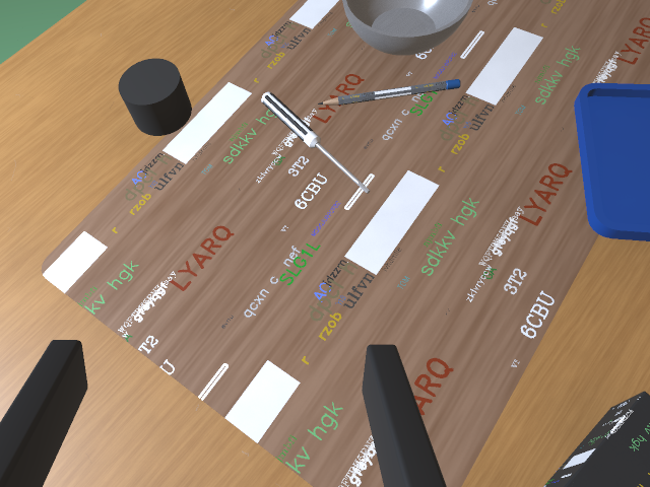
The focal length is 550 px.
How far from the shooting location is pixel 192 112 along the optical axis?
0.439m

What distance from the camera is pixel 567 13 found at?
0.469m

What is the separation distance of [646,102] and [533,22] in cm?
11.2

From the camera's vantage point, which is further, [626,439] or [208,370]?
[208,370]

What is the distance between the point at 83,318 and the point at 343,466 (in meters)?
0.195

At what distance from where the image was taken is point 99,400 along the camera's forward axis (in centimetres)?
33.2

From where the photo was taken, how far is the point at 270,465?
0.312 metres

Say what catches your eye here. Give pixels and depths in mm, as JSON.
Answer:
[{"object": "cylinder", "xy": [155, 96], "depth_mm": 400}, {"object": "pencil", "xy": [394, 92], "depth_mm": 430}, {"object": "tray", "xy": [649, 161], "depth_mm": 393}, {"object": "screwdriver", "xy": [303, 131], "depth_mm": 410}, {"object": "bowl", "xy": [405, 22], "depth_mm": 469}]

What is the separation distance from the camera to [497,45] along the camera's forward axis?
0.456 m

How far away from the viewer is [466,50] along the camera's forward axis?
45.6 centimetres

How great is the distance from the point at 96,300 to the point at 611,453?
31.2 centimetres

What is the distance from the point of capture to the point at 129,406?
1.082 feet

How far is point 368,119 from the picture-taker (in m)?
0.426

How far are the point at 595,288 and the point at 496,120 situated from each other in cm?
14.3

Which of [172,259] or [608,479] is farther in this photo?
[172,259]

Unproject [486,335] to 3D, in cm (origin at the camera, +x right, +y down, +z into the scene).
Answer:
(9.8, 5.6, 34.2)

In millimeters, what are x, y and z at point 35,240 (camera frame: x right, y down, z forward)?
(-214, -2, 389)
